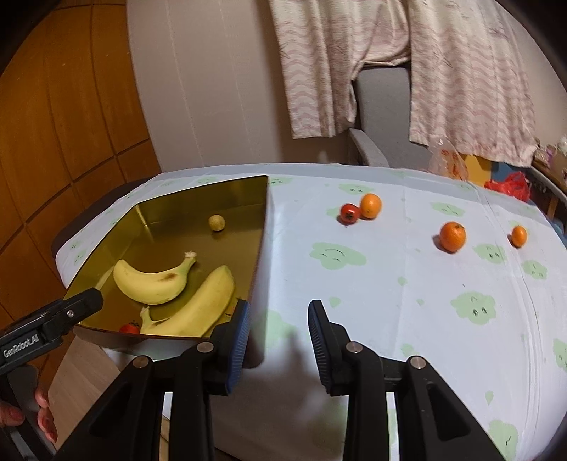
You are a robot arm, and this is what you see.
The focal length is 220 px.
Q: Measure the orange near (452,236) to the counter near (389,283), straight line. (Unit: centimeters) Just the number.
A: 11.3
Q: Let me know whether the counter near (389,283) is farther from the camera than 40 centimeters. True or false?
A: False
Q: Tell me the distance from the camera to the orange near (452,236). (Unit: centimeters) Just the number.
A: 20.8
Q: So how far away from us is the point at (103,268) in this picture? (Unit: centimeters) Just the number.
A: 27.1
